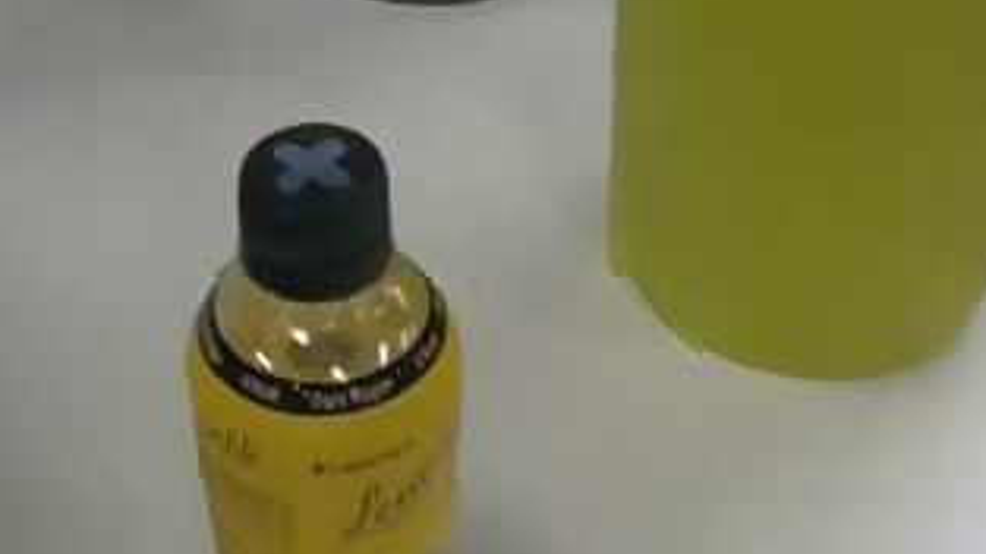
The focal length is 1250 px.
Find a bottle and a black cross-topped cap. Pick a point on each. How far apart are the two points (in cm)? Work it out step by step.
Bottle: pixel (326, 398), depth ≈ 25.7 cm
Black cross-topped cap: pixel (307, 209), depth ≈ 23.7 cm
Offset in the image plane ≈ 3.8 cm
Depth offset = 25.7 - 23.7 = 2.0 cm
Total distance = sqrt(offset in the image plane^2 + depth offset^2) = sqrt(3.8^2 + 2.0^2) = 4.3 cm
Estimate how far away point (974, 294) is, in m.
0.464
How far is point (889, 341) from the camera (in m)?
0.467
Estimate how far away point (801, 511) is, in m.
0.441
